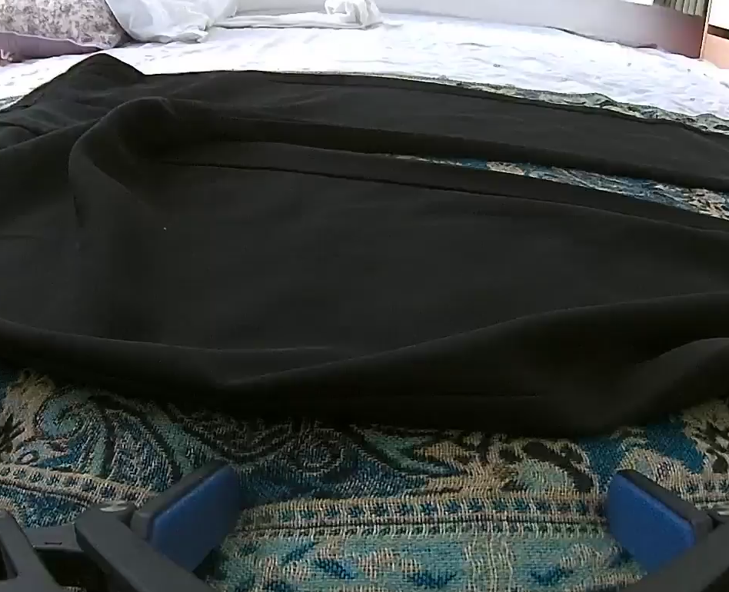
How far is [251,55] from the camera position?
0.82 meters

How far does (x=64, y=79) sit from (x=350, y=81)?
30.7cm

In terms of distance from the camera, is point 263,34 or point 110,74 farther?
point 263,34

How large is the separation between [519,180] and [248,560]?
0.27 m

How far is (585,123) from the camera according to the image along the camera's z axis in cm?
50.5

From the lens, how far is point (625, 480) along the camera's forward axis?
121 mm

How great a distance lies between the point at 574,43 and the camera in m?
1.21

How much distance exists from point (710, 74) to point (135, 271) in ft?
3.82

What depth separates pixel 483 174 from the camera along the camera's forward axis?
33.2 cm

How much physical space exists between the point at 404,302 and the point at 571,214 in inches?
4.92

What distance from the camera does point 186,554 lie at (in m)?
0.10

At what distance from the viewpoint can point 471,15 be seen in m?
1.57

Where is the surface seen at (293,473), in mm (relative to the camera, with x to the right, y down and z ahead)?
(-20, 48, 150)

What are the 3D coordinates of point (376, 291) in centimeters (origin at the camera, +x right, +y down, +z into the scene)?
(0.5, -0.2, 22.4)

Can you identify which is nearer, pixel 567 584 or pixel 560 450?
pixel 567 584

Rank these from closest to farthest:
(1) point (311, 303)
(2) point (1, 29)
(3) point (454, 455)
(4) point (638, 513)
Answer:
(4) point (638, 513) < (3) point (454, 455) < (1) point (311, 303) < (2) point (1, 29)

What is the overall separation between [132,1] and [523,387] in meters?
1.14

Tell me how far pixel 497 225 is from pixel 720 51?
1.58 meters

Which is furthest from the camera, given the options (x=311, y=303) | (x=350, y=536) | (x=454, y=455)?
(x=311, y=303)

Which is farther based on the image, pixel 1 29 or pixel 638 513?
pixel 1 29

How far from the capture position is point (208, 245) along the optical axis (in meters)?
0.25

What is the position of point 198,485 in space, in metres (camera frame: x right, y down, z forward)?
(-0.034, 0.038, 0.108)

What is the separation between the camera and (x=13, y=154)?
0.30 m
